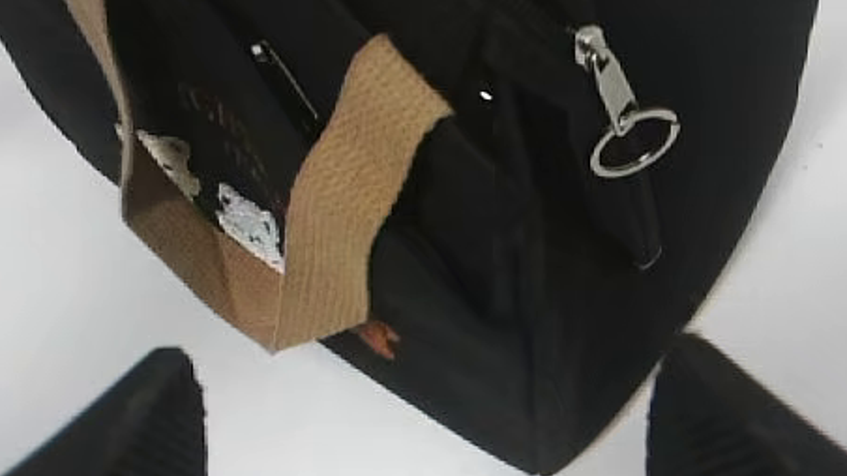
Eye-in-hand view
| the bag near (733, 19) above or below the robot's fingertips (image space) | above |
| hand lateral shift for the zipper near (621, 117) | 50 millimetres right |
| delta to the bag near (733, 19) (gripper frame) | 76 millimetres right; 27 millimetres up; 121 millimetres forward |
